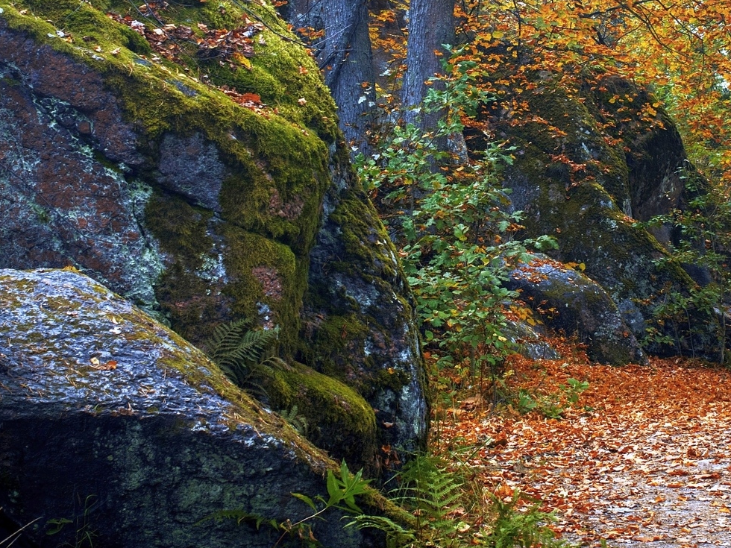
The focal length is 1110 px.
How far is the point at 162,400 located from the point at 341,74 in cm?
1009

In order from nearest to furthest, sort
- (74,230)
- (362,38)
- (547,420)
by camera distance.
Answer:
(74,230) < (547,420) < (362,38)

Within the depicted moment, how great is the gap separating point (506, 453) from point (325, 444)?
107 inches

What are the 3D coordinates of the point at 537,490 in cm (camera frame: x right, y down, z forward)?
(119, 150, 766)

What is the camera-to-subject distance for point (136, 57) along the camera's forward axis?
708 cm

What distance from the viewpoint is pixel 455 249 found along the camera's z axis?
1093 cm

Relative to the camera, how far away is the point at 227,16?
8178mm

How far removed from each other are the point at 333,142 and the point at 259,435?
3.55 m

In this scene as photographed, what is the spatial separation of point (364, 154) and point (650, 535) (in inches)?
316

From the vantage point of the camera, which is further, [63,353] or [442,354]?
[442,354]

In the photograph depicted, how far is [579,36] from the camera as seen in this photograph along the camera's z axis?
14.9m

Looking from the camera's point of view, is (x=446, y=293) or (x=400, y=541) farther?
(x=446, y=293)

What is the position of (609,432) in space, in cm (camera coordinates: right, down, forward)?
(215, 139, 974)

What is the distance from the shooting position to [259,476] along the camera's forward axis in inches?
192

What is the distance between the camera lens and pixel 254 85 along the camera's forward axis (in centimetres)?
765

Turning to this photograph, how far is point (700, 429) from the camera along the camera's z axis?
1010 cm

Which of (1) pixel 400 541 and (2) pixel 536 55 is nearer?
(1) pixel 400 541

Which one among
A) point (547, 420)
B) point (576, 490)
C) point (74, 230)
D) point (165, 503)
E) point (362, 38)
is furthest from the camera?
point (362, 38)

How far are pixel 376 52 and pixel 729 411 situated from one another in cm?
788

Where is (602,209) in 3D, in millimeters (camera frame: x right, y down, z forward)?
(3500, -954, 16407)

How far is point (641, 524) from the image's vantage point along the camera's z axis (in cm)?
703

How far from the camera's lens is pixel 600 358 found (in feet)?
46.6

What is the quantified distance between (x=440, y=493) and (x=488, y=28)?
35.6 feet
